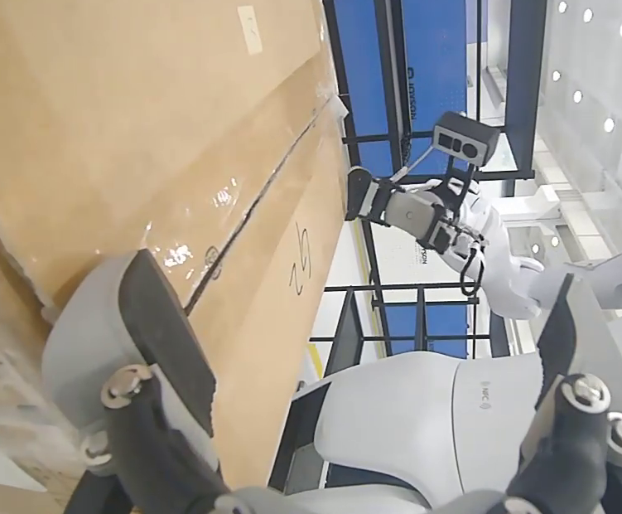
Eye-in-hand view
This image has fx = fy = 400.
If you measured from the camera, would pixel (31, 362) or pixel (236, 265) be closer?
Pixel (31, 362).

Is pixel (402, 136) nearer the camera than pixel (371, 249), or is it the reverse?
Pixel (402, 136).

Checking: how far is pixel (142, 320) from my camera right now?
8.9 cm.

